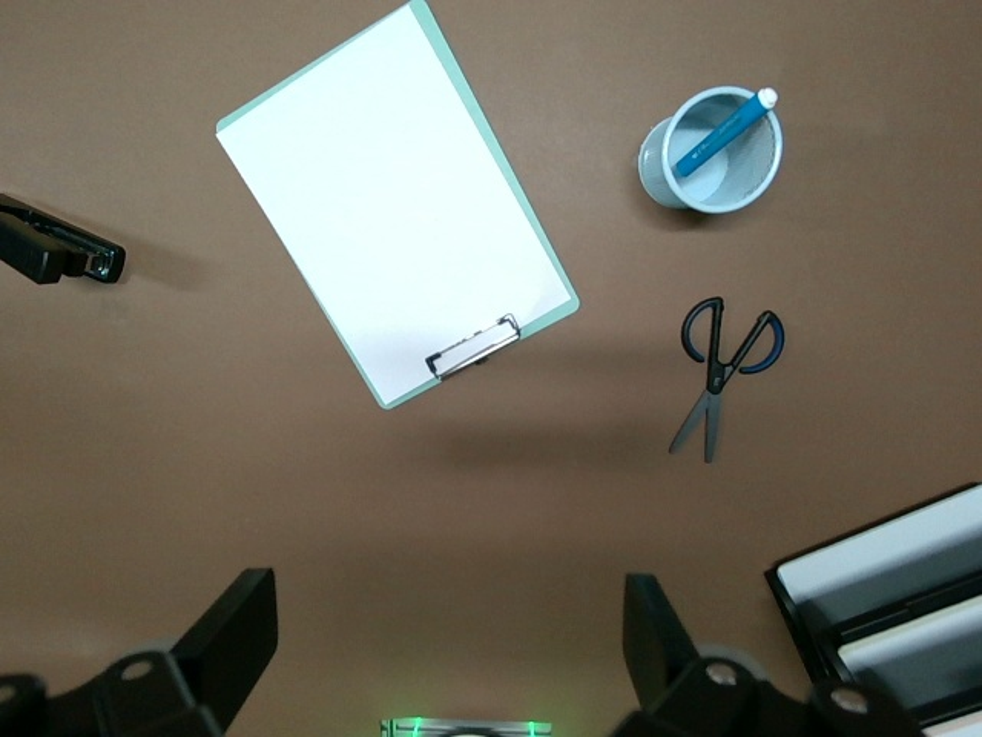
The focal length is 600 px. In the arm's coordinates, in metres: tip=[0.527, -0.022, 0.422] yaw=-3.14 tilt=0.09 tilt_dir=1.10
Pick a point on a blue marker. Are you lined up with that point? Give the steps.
Blue marker: pixel (761, 103)
Where the gripper would land: (496, 350)
Error right in the image ≈ 0.194 m
Error up in the image ≈ 0.195 m
Image right, in the arm's axes = (cos(yaw), sin(yaw)) = (cos(-3.14), sin(-3.14)) = (-1.000, -0.002)
Image up, in the arm's axes = (-sin(yaw), cos(yaw)) = (0.002, -1.000)
Move = error right × image right + error up × image up = 0.194 × (-1.000, -0.002) + 0.195 × (0.002, -1.000) = (-0.194, -0.195) m
Target = tip + move = (0.527, -0.022) + (-0.194, -0.195) = (0.333, -0.217) m
Distance to move = √((-0.194)² + (-0.195)²) = 0.275 m
Lined up (within 0.02 m)? 0.275 ≥ 0.02, so no
